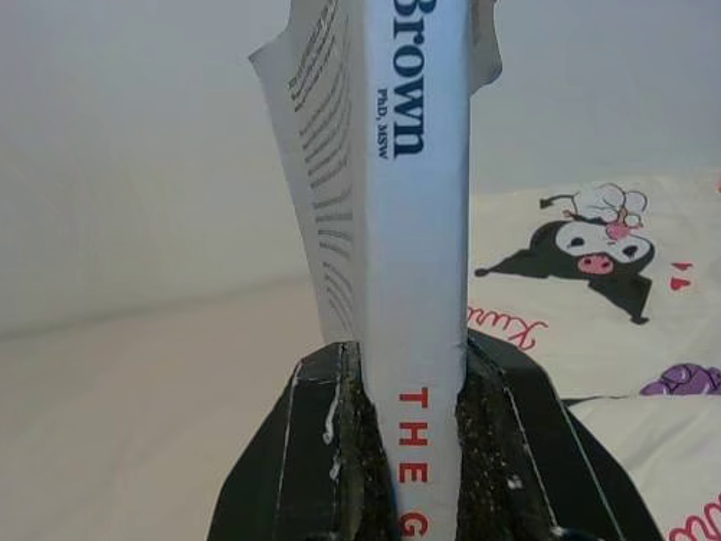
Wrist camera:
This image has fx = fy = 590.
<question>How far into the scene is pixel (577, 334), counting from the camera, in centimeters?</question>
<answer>~65.1 cm</answer>
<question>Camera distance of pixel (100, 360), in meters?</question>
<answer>~0.877 m</answer>
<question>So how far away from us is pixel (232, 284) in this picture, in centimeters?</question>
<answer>~95.6 cm</answer>
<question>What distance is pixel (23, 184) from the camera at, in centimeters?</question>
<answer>~86.9 cm</answer>
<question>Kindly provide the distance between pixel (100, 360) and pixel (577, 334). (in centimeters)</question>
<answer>~68.0 cm</answer>
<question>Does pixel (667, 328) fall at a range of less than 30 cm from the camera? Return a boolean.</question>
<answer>false</answer>
